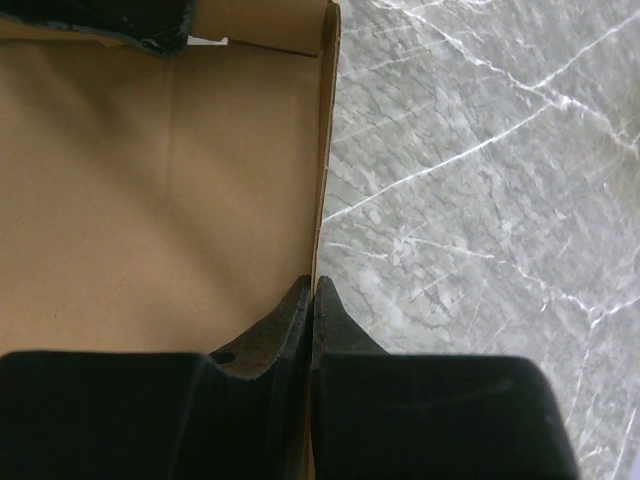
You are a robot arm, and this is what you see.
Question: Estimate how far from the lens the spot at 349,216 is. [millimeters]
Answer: 239 millimeters

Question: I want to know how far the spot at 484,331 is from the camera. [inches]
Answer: 11.9 inches

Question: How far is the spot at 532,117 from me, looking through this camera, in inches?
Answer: 13.0 inches

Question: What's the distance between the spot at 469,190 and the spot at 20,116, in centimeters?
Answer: 26.6 centimeters

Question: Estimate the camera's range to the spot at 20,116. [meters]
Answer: 0.159 meters

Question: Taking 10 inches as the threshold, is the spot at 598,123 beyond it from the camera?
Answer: yes

